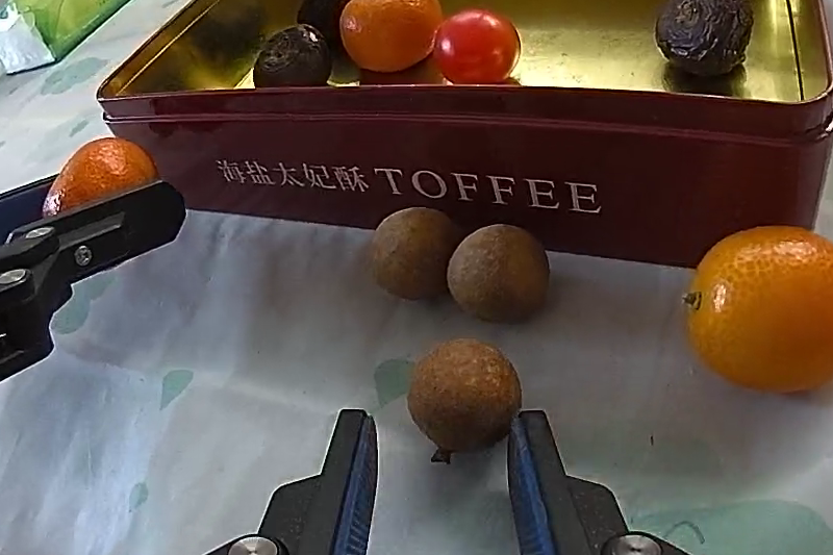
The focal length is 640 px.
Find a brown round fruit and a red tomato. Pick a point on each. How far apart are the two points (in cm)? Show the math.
Brown round fruit: at (497, 270), depth ≈ 14.6 cm
Red tomato: at (480, 45), depth ≈ 21.2 cm
Offset in the image plane ≈ 7.7 cm
Depth offset = 21.2 - 14.6 = 6.6 cm
Distance = sqrt(offset in the image plane^2 + depth offset^2) = sqrt(7.7^2 + 6.6^2) = 10.1 cm
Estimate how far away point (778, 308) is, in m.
0.11
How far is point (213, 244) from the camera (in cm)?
20.9
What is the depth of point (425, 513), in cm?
13.0
